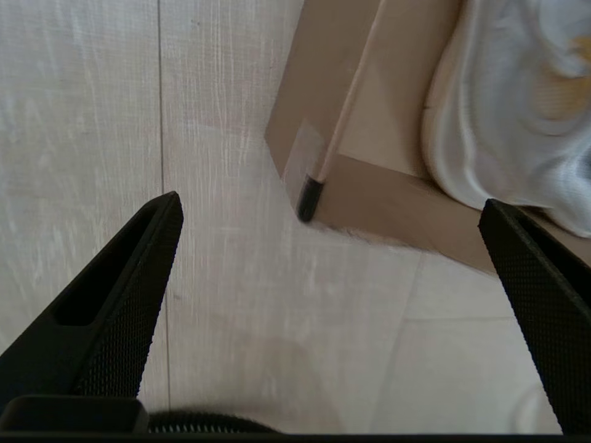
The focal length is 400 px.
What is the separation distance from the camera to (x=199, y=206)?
0.257 metres

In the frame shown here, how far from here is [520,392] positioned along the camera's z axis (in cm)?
42.2

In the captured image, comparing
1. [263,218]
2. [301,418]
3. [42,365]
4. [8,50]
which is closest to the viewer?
[42,365]

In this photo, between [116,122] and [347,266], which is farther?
[347,266]

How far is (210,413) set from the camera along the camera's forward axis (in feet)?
1.116

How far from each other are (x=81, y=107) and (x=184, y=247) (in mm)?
103

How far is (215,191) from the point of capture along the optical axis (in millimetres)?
256

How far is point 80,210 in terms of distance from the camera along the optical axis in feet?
0.795

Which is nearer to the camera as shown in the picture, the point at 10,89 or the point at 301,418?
the point at 10,89

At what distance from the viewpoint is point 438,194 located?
0.263 metres

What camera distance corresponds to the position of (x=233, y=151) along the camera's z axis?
0.808 feet

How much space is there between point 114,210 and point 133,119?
0.058 metres

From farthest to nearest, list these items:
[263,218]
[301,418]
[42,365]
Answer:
[301,418] → [263,218] → [42,365]

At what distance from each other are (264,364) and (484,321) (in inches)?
8.03

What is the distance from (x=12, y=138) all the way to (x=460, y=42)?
261 millimetres

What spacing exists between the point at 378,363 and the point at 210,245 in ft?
0.633

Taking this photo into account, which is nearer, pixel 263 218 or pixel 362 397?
pixel 263 218

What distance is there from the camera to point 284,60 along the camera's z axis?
0.230 m

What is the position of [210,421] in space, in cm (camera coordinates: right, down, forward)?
(-7.2, 16.9, 33.4)

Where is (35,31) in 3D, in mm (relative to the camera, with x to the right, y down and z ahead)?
(-129, -94, 198)

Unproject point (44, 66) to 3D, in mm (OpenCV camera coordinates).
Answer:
(-130, -80, 205)

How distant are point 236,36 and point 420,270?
0.218 meters

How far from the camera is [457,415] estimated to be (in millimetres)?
416
